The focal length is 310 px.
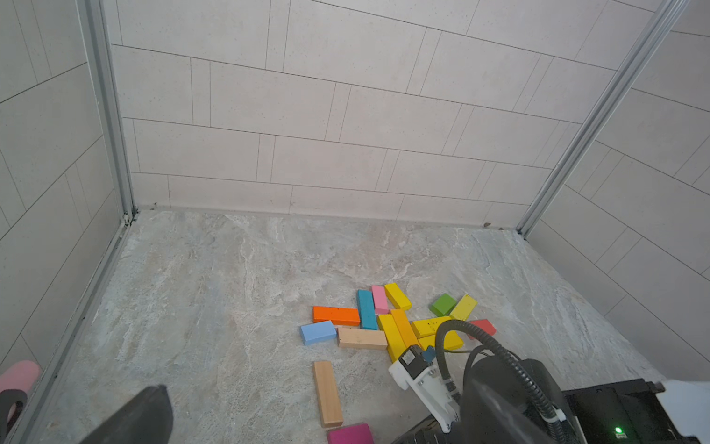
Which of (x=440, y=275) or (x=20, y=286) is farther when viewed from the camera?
(x=440, y=275)

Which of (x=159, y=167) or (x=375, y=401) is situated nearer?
(x=375, y=401)

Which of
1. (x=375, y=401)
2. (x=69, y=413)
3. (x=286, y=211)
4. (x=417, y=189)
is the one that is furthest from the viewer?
(x=417, y=189)

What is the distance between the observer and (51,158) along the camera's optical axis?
0.41 m

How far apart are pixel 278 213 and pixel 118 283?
37.0 centimetres

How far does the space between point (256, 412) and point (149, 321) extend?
0.22 metres

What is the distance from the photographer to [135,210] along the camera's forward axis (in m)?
0.68

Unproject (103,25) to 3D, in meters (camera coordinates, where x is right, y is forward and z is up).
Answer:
(-0.433, 0.487, 0.317)

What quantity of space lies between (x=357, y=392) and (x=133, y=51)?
0.68 meters

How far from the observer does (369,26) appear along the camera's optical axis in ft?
2.07

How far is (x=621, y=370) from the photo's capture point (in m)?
0.68

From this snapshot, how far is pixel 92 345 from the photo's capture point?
412mm

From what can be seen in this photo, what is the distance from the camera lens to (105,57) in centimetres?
50.6

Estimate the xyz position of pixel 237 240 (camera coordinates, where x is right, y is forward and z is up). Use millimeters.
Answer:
(-260, 659, -39)

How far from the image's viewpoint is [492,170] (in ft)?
3.08

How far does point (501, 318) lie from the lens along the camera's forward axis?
70.4 centimetres

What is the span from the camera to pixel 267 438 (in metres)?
0.40

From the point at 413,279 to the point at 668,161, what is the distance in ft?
2.05

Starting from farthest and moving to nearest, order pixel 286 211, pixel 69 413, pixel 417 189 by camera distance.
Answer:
pixel 417 189 → pixel 286 211 → pixel 69 413

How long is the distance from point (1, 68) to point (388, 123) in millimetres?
662

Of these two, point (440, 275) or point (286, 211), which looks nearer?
point (440, 275)

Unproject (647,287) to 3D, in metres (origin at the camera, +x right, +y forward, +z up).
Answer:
(0.670, 0.816, -0.141)

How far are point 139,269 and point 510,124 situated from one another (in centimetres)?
91.9
